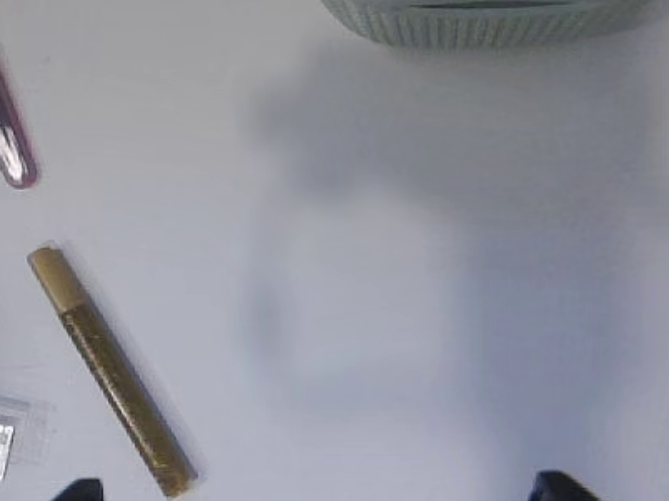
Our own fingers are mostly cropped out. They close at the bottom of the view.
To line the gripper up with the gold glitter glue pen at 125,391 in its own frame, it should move 3.2 in to the left and 4.3 in down.
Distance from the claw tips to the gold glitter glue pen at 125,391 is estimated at 10.5 in.
